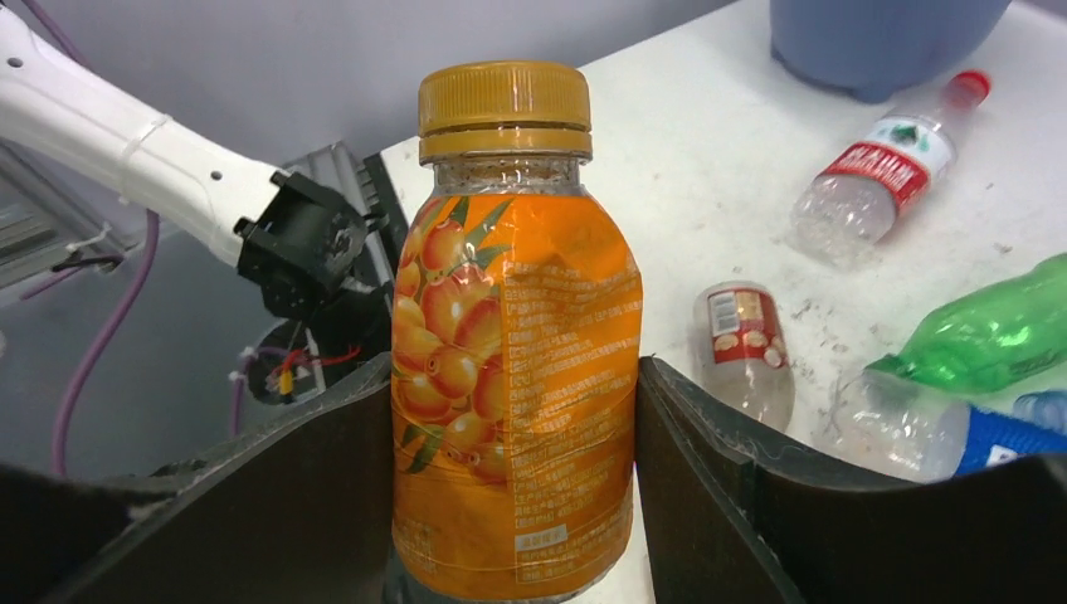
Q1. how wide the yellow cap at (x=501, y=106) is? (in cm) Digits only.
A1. 1.8

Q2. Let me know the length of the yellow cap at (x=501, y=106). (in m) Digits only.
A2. 0.036

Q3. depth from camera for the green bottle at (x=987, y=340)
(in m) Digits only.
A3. 0.331

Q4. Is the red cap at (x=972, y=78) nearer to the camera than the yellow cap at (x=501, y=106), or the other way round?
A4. yellow cap

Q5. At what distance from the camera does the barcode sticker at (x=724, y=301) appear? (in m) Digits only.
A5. 0.376

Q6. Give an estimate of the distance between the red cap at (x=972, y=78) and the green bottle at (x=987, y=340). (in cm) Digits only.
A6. 27.8

